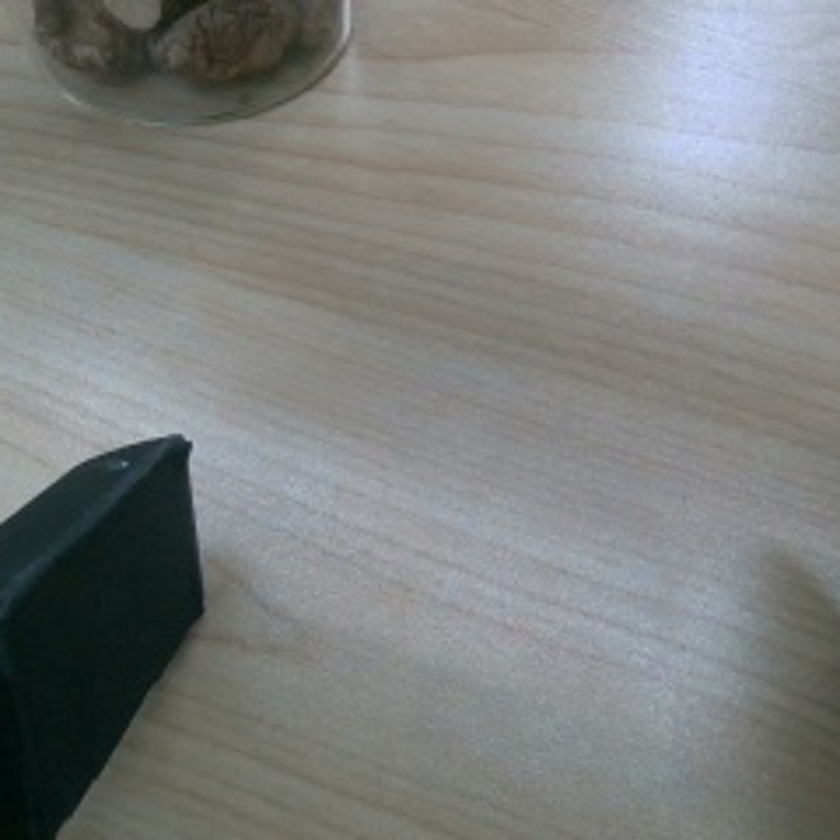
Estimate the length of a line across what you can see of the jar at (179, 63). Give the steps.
Real span ≈ 5.2 cm
Endpoints: (40, 63), (330, 63)
Span in the image = 330 - 40 = 290 px
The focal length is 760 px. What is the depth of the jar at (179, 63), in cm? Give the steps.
Depth = focal length * real span / span in the image = 760 * 5.2 / 290 = 13.6 cm
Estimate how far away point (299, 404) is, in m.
0.113
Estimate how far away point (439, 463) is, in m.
0.109
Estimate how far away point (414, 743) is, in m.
0.091
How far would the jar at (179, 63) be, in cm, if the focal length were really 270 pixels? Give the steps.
Depth = focal length * real span / span in the image = 270 * 5.2 / 290 = 4.8 cm
